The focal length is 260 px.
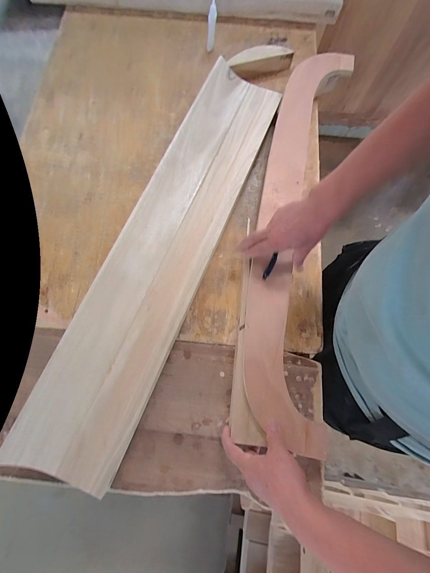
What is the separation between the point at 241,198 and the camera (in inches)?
24.39

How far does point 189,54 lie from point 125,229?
2.157 ft

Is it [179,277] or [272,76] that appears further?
[272,76]

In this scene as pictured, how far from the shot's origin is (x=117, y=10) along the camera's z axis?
80.0 cm

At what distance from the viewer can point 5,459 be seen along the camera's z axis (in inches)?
15.14

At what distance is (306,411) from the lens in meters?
0.49

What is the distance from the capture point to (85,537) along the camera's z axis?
0.97 meters

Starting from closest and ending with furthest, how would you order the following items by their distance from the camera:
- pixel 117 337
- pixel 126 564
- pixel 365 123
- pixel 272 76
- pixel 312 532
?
pixel 312 532, pixel 117 337, pixel 272 76, pixel 126 564, pixel 365 123

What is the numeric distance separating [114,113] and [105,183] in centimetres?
22.9

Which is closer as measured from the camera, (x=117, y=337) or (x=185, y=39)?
(x=117, y=337)

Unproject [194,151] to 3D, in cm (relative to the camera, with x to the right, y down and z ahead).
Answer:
(-4.8, -30.2, 57.6)

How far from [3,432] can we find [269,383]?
0.50 m

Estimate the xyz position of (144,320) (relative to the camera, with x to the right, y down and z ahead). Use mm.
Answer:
(-135, 64, 481)

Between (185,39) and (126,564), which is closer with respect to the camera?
(185,39)

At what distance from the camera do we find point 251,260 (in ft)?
1.67

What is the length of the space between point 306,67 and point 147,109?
43.2 cm

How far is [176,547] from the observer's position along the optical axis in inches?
39.81

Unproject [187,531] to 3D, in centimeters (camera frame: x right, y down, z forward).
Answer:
(-11.2, 98.3, 102.4)

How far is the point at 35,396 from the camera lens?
0.41m

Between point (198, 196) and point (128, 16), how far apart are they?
0.72 m

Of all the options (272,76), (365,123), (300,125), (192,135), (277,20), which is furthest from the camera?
(365,123)

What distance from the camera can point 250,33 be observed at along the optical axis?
2.649 ft

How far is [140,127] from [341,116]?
157.2 centimetres
